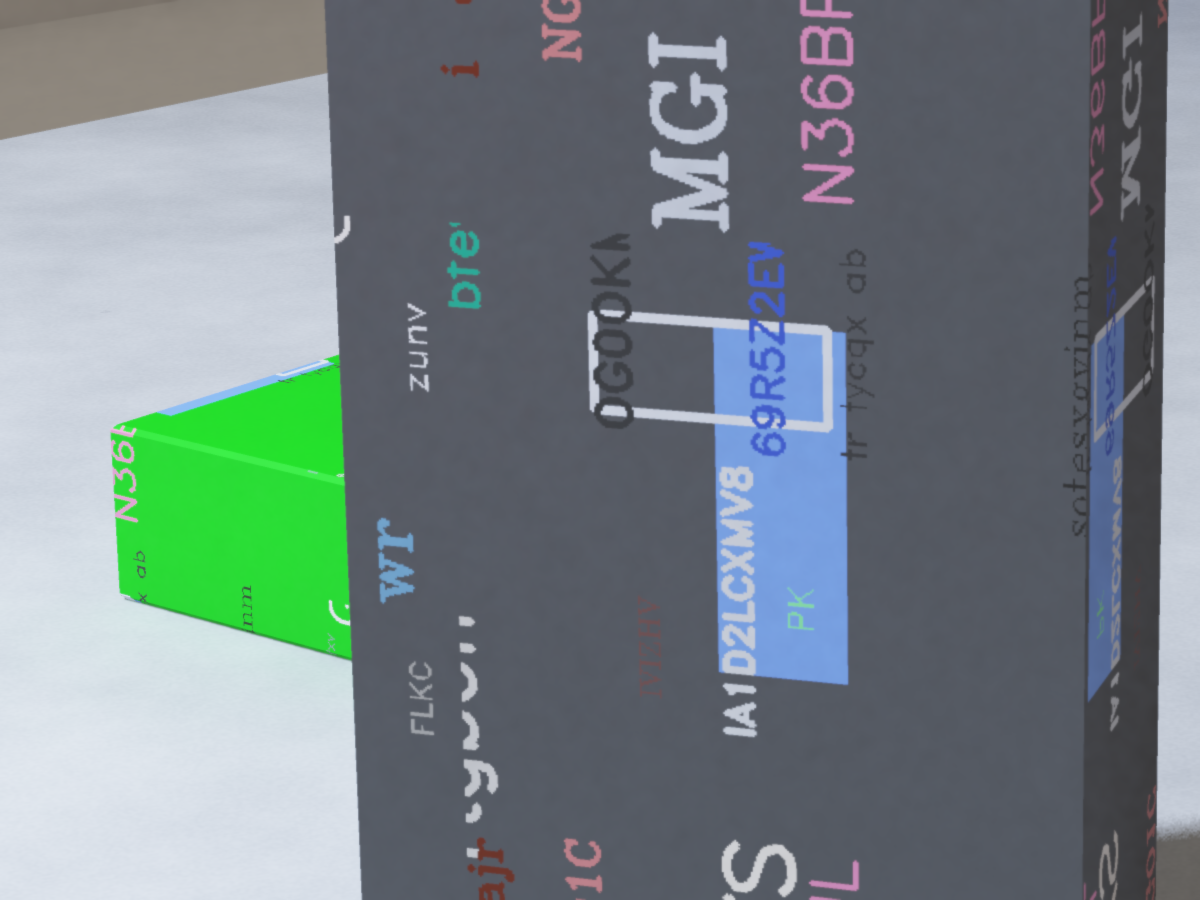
Please report the distance between the lens and the spot at (330,32). Reply in plain English.
Its depth is about 0.493 metres.
Work out how far the spot at (304,779) is from the camera's viewpoint. Reply in plain English.
Roughly 0.611 metres.
How far into the scene is the spot at (368,564), counting from the camera? Reply in plain English.
Roughly 0.510 metres from the viewpoint.
Camera distance of the spot at (489,420)? Reply in plain English.
I'd estimate 0.500 metres.
What's the distance to the spot at (560,176) from the camera position? Reply in plain English.
I'd say 0.488 metres.
Tell me the distance from the viewpoint to the spot at (1125,767). Reply in plain English.
Looks like 0.507 metres.
What's the range from the camera to the spot at (960,873)? Reply in plain English.
0.495 metres from the camera.
